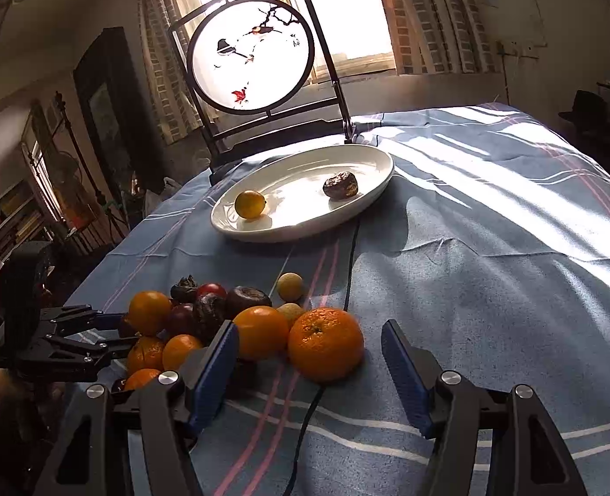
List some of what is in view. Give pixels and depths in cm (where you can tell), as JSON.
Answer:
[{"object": "white plate", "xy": [293, 233], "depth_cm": 26.5}, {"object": "black stand", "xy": [252, 54], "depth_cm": 48.9}, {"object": "black cable", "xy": [350, 272]}, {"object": "dark wrinkled fruit", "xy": [340, 184], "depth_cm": 31.8}, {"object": "tangerine", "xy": [324, 344], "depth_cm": 13.9}, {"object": "small yellow fruit", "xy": [249, 204], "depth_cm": 35.1}]

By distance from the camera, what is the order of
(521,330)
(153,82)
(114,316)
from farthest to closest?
1. (153,82)
2. (114,316)
3. (521,330)

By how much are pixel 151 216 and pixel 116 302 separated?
29.0 centimetres

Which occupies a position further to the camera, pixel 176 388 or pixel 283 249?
pixel 283 249

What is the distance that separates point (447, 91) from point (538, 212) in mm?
1034

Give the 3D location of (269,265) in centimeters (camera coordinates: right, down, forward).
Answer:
(-3.7, 1.8, 27.8)

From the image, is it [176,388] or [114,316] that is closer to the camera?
[176,388]

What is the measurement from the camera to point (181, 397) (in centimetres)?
7.1

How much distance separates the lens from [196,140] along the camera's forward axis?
1442 millimetres

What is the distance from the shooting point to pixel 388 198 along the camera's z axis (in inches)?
11.42

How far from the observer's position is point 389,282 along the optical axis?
19.5 cm

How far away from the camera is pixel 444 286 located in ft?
0.578

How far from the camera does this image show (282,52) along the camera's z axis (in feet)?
1.589

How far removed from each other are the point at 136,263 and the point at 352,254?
0.376 meters

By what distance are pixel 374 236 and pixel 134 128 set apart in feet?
5.867

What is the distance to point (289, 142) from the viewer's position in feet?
1.982

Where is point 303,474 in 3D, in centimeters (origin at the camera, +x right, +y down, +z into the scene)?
(-0.1, 11.2, 9.8)

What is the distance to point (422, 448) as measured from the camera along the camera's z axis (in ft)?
0.298
